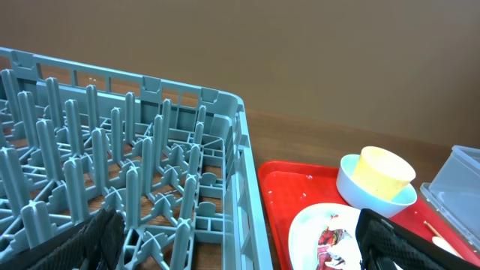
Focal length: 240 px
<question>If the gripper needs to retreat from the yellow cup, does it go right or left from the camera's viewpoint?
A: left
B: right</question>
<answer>A: left</answer>
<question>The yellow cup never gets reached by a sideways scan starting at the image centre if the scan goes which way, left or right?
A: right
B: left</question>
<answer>B: left</answer>
